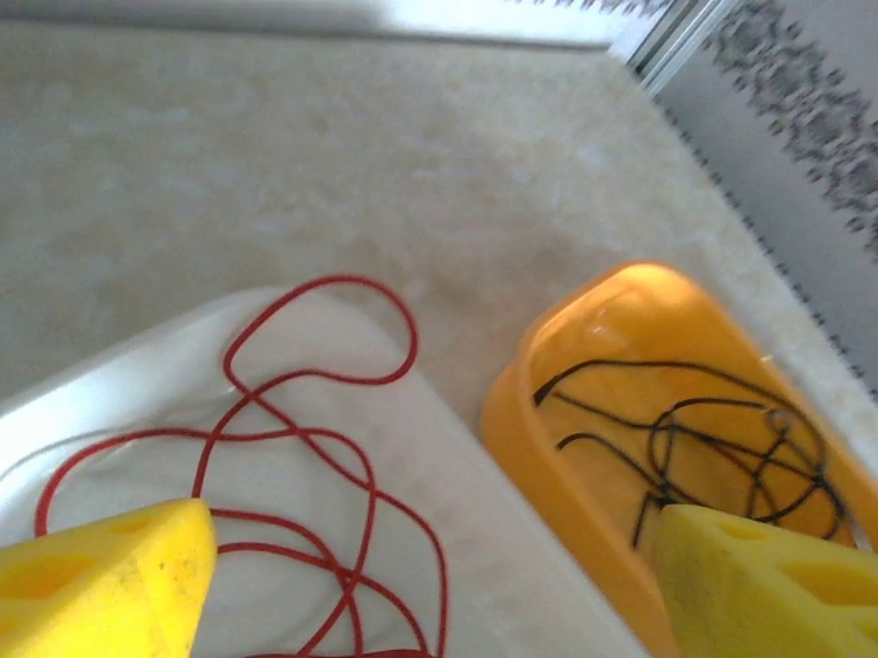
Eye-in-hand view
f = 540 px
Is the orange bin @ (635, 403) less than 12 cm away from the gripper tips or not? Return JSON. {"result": false}
